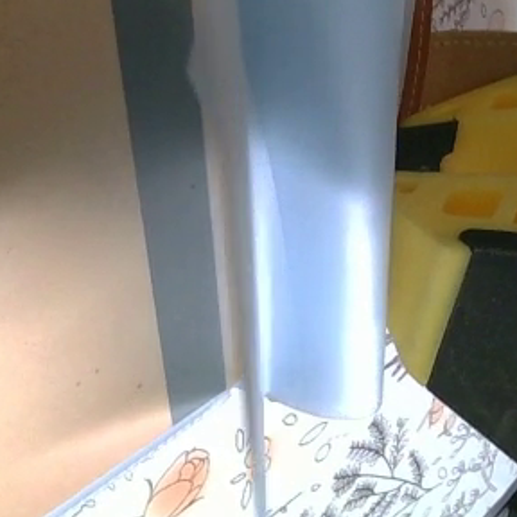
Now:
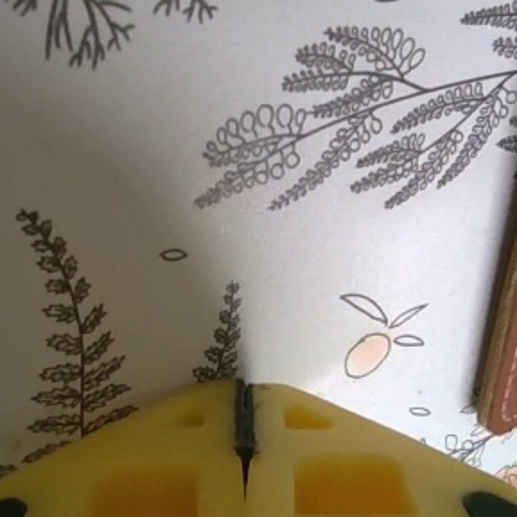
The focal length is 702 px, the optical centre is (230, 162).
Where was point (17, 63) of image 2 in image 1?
out of view
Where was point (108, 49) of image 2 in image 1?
out of view
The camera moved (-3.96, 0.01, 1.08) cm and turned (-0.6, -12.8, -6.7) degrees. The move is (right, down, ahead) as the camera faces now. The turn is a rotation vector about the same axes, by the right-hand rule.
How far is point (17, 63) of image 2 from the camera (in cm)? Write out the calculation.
Same point in image 1: out of view, so can't triangulate
Depth ≈ 6.4 cm
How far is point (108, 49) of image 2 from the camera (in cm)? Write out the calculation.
Same point in image 1: out of view, so can't triangulate
Depth ≈ 6.7 cm
